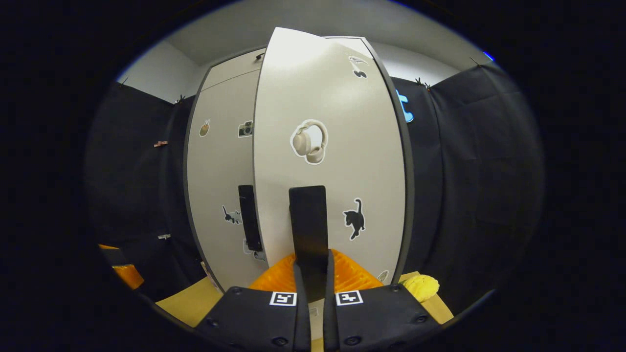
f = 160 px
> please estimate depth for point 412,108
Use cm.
74.1 centimeters
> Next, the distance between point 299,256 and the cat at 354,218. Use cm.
7.6 centimeters
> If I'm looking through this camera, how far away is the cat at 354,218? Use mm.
150 millimeters
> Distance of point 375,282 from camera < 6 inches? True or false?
true
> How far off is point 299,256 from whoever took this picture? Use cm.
9.7 centimeters
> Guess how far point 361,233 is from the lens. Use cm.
15.5 centimeters
